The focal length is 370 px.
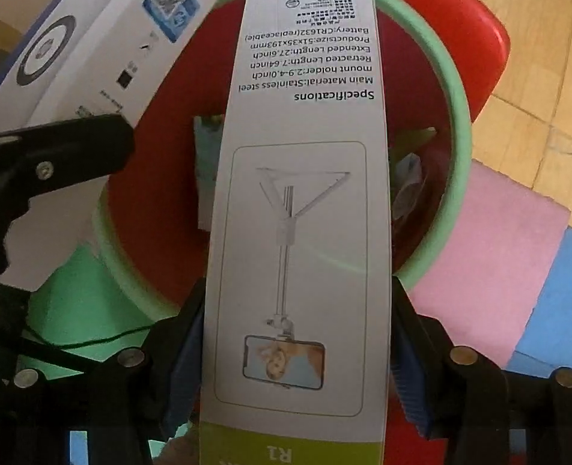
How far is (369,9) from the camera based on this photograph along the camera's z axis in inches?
4.49

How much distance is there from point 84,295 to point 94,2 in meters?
0.89

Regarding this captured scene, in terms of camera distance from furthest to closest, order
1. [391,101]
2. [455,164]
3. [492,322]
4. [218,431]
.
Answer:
[492,322]
[391,101]
[455,164]
[218,431]

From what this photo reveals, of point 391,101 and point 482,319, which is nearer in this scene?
point 391,101

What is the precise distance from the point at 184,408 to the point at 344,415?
39mm

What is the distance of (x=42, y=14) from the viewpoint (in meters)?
0.12

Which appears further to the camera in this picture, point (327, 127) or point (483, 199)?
point (483, 199)

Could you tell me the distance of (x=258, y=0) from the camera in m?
0.12

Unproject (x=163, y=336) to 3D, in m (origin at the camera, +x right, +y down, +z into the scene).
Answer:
(-0.031, 0.027, 0.089)

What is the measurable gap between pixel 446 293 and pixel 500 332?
142 mm

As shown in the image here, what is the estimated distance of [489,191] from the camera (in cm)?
60.9

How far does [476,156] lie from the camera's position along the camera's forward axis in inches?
24.58

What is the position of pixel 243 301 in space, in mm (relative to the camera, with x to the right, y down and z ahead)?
(-11, 19, 98)

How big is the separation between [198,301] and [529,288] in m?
0.69

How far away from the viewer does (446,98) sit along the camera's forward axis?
18.8 centimetres

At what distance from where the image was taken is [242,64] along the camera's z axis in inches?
4.65

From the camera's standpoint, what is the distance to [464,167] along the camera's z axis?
0.18 metres

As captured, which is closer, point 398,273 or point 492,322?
point 398,273

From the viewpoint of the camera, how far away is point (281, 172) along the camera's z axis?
105mm

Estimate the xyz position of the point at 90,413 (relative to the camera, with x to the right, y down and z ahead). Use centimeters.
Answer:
(-3.9, 3.7, 6.1)

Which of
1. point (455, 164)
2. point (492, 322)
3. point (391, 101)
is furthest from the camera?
point (492, 322)

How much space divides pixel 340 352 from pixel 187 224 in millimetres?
259

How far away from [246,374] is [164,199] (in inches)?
9.30
